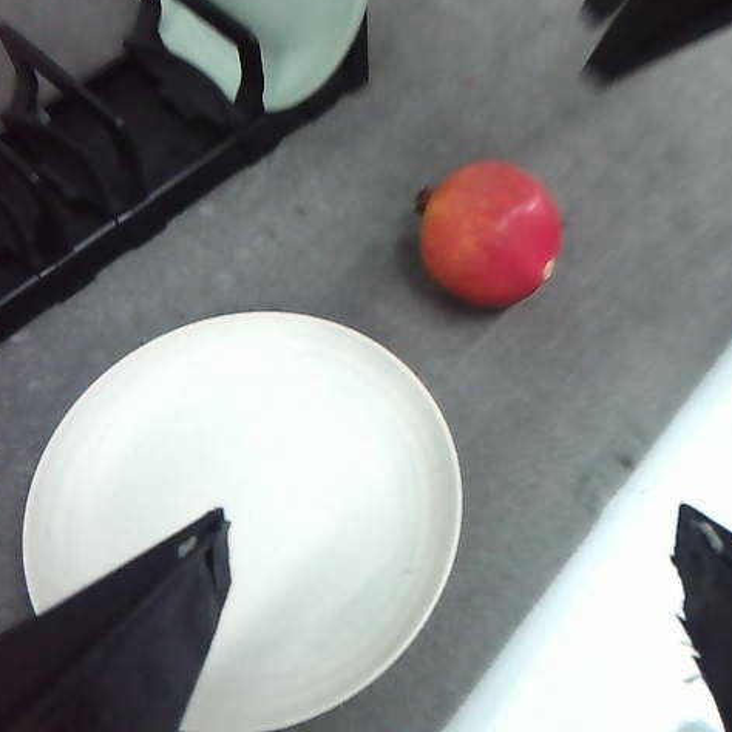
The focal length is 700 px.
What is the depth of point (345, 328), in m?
0.381
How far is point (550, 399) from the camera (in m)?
0.404
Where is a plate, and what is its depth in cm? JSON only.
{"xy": [281, 419], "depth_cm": 37.7}
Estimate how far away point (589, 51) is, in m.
0.531
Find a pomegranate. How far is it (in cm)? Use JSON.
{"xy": [490, 230], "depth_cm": 36.9}
